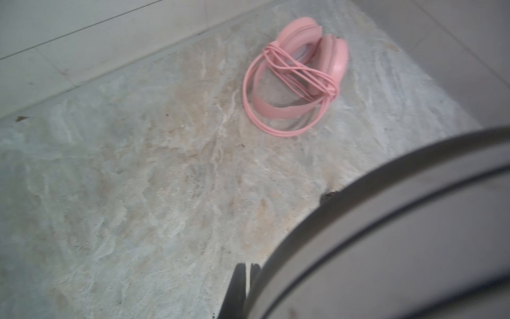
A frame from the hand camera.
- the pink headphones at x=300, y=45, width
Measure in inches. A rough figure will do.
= 7
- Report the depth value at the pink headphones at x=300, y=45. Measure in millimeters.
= 351
